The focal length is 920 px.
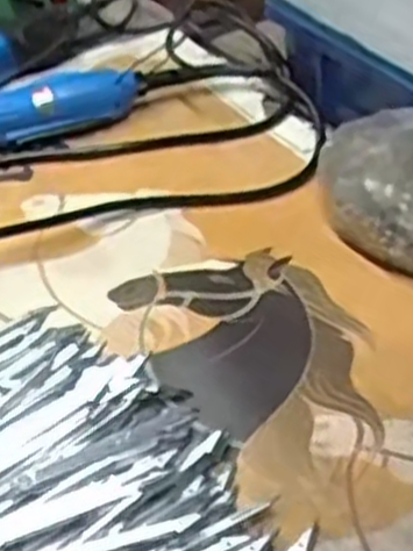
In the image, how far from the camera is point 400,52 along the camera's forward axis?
1.861 feet

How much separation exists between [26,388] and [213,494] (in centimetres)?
10.5

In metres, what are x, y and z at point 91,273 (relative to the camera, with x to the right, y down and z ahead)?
(-0.068, -0.001, 0.537)

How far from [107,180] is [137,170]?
2.3 centimetres

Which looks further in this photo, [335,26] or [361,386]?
[335,26]

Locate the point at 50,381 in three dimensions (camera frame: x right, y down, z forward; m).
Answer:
(-0.077, 0.052, 0.448)

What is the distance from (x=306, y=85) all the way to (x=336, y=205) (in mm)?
170

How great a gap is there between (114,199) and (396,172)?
18.2 cm

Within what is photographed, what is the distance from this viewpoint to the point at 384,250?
529 mm

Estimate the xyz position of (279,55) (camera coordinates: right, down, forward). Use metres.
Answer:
(0.055, -0.168, 0.707)

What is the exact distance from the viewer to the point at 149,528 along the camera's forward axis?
393 millimetres

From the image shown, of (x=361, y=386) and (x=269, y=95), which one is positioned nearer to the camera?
(x=361, y=386)

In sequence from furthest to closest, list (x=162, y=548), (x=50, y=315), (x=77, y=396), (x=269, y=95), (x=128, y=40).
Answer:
(x=128, y=40), (x=269, y=95), (x=50, y=315), (x=77, y=396), (x=162, y=548)

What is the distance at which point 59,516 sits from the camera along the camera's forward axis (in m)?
0.395

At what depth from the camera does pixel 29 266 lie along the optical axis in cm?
54.4

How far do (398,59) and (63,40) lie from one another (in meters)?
0.282

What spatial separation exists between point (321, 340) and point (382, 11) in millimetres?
230

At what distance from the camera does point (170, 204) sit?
58.5 centimetres

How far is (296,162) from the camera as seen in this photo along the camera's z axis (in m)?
0.624

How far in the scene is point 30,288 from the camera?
1.740 feet

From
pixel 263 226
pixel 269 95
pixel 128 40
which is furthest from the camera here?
pixel 128 40

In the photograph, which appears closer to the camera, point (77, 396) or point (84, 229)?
point (77, 396)

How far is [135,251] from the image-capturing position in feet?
1.813
